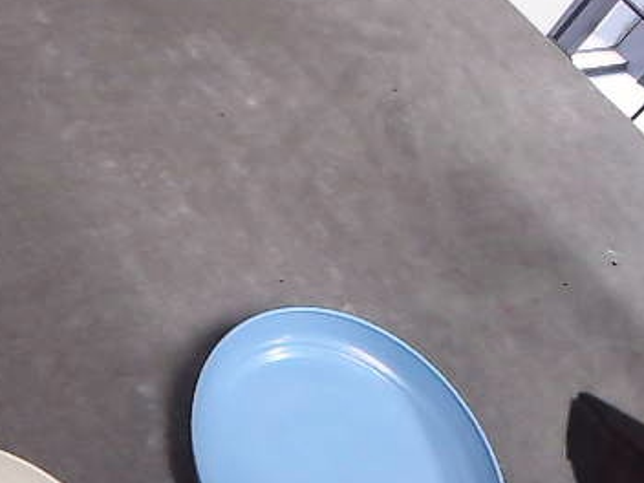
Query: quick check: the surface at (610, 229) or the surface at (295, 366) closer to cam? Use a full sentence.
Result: Between the surface at (610, 229) and the surface at (295, 366), the lens is nearest to the surface at (295, 366).
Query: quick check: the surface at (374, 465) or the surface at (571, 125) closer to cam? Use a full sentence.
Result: Between the surface at (374, 465) and the surface at (571, 125), the lens is nearest to the surface at (374, 465).
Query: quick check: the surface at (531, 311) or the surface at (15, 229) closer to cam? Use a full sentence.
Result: Between the surface at (531, 311) and the surface at (15, 229), the lens is nearest to the surface at (15, 229).
